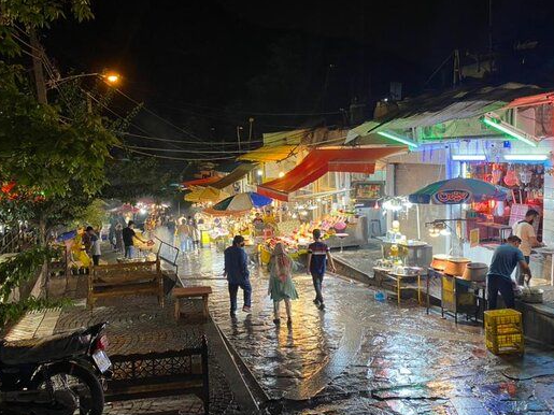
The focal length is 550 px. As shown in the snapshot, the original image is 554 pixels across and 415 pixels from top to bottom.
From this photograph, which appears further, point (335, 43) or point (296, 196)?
point (335, 43)

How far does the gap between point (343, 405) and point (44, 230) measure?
1204 centimetres

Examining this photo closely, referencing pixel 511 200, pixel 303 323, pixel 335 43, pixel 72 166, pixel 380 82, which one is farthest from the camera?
pixel 335 43

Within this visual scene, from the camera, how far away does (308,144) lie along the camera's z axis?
2347 centimetres

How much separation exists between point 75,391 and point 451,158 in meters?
12.7

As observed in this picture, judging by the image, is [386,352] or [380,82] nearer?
[386,352]

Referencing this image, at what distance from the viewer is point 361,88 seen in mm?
37414

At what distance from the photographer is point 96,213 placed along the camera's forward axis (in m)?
23.8

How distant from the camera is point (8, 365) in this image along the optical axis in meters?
5.96

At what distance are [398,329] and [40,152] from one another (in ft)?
26.5

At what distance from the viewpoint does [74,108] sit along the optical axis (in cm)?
1701

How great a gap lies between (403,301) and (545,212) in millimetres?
3970

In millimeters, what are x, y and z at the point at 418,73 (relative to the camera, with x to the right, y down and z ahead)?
(9403, -8872, 36122)

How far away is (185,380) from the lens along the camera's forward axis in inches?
259

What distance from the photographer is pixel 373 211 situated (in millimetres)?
22420

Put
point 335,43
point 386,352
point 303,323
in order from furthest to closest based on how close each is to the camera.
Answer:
1. point 335,43
2. point 303,323
3. point 386,352

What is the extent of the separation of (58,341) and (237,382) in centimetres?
292

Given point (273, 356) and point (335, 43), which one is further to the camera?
point (335, 43)

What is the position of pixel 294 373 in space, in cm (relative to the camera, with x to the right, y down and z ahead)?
(27, 257, 849)

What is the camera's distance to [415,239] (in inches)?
727

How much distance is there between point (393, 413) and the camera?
6.87 m

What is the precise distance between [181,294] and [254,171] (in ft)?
82.1

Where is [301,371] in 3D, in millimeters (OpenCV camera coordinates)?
(387, 2564, 8580)
